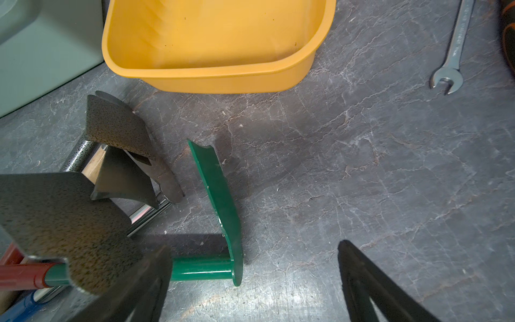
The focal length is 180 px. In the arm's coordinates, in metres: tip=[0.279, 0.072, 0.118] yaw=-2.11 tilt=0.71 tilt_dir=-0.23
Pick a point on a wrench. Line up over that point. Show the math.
Wrench: at (448, 74)
Spot straight below the gripper: (279, 226)
Offset right in the picture ≈ 0.170 m
Offset up in the picture ≈ 0.141 m
Picture right, in the arm's axes = (cos(yaw), sin(yaw)) = (cos(-2.11), sin(-2.11)) = (-0.513, -0.858)
Picture up, in the arm's axes = (-sin(yaw), cos(yaw)) = (0.858, -0.513)
Move = offset right * picture right + offset up * picture up = 0.170 * (-0.513, -0.858) + 0.141 * (0.858, -0.513) = (0.034, -0.218) m
New position = tip + move = (0.279, 0.072) + (0.034, -0.218) = (0.313, -0.146) m
Length of the move = sqrt(0.034^2 + (-0.218)^2) = 0.221 m
Already lined up (within 0.02 m)? 0.221 >= 0.02, so no
